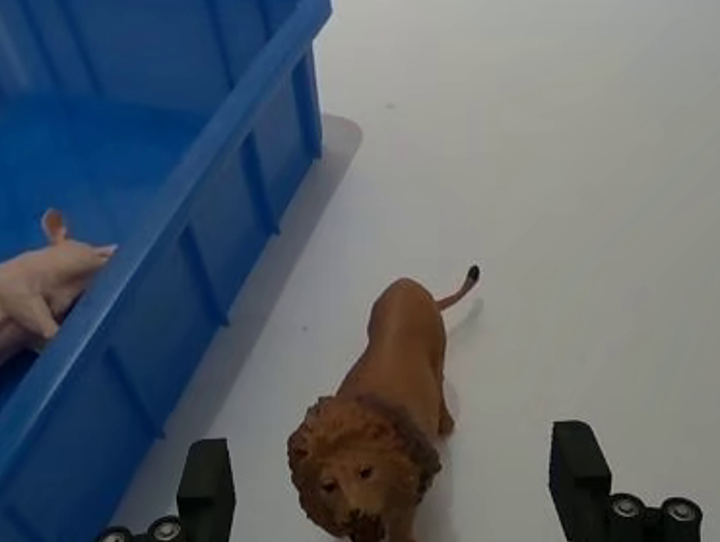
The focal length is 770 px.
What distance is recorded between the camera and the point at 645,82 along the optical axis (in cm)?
34.9

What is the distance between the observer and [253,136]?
0.258 metres

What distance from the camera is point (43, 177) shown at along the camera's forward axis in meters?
0.331

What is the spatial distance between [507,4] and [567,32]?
0.039 metres

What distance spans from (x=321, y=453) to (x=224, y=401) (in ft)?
0.325

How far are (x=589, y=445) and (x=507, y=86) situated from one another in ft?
0.745

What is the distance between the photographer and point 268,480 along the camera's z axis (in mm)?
234

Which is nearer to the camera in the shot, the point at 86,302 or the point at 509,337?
the point at 86,302

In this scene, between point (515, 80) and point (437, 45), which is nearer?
point (515, 80)

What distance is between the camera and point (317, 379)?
257 mm

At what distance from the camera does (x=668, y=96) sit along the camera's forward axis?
34.1 centimetres

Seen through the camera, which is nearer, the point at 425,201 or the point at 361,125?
the point at 425,201

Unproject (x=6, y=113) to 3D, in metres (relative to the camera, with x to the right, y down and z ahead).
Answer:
(-0.168, -0.075, 0.362)

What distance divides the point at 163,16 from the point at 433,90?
12.5 cm

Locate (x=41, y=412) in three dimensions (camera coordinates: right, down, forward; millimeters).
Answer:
(-72, 32, 175)

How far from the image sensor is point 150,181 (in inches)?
12.80

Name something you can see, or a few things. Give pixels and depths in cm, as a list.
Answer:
- lion (381, 416): 17.1 cm
- box (218, 208): 25.0 cm

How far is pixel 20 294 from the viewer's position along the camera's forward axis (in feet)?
0.838
